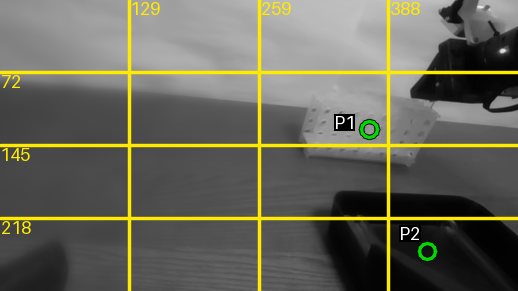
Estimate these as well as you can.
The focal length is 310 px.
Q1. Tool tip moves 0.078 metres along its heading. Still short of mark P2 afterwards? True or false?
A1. true

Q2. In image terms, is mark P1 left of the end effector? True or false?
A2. false

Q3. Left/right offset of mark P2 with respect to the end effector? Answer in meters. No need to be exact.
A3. 0.23 metres right, approximately.

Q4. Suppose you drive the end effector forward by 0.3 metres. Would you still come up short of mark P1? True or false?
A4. true

